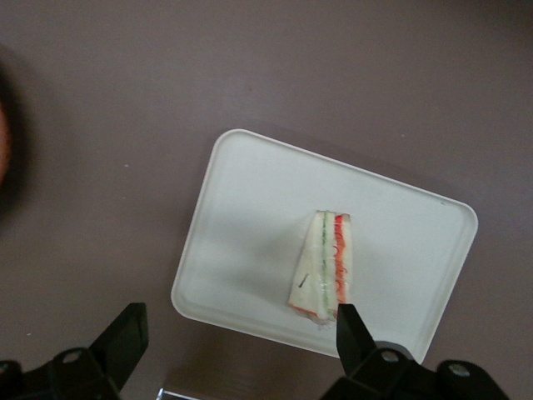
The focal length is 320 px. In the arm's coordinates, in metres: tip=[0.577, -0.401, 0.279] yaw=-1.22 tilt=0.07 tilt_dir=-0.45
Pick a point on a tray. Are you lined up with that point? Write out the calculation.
Tray: at (242, 217)
Going straight down, the gripper lands at: (248, 219)
Error right in the image ≈ -0.008 m
Error up in the image ≈ 0.003 m
Image right, in the arm's axes = (cos(yaw), sin(yaw)) = (cos(-1.22), sin(-1.22)) = (0.344, -0.939)
Image up, in the arm's axes = (-sin(yaw), cos(yaw)) = (0.939, 0.344)
Move = error right × image right + error up × image up = -0.008 × (0.344, -0.939) + 0.003 × (0.939, 0.344) = (0.000, 0.009) m
Target = tip + move = (0.577, -0.401) + (0.000, 0.009) = (0.577, -0.392) m
Distance to move = √(0.000² + 0.009²) = 0.009 m
Lined up (within 0.02 m)? 0.009 < 0.02, so yes
